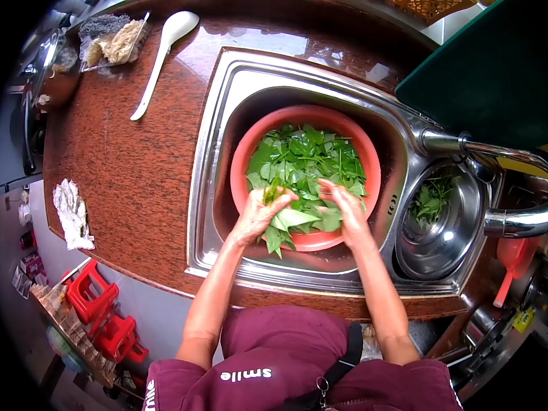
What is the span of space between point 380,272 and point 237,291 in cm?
28.0

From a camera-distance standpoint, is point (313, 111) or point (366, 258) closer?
point (366, 258)

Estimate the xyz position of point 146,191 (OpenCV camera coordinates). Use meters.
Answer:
(-0.246, -0.026, 0.349)

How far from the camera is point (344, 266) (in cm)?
44.8

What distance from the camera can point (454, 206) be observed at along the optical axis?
0.448 metres

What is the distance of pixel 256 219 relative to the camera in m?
0.346

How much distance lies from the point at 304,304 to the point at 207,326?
209mm

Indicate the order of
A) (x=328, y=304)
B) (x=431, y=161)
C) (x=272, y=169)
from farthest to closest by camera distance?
(x=272, y=169), (x=328, y=304), (x=431, y=161)

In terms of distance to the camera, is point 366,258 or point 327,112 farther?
point 327,112

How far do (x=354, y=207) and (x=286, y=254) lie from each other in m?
0.209

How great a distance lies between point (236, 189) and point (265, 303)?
0.253m

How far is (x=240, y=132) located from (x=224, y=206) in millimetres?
159

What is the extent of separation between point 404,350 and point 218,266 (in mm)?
341

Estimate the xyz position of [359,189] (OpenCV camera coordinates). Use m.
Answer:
(0.201, -0.040, 0.472)

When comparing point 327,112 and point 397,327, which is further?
point 327,112

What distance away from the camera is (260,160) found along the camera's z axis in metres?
0.480

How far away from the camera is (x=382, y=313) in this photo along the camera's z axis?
307mm

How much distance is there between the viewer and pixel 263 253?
45.7 cm

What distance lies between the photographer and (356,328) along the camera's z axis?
347 mm

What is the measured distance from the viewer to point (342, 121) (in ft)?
1.396

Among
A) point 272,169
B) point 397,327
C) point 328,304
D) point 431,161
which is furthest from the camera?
point 272,169

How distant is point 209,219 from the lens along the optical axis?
0.393 m

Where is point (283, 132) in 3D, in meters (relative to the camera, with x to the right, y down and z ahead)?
(0.018, -0.164, 0.453)
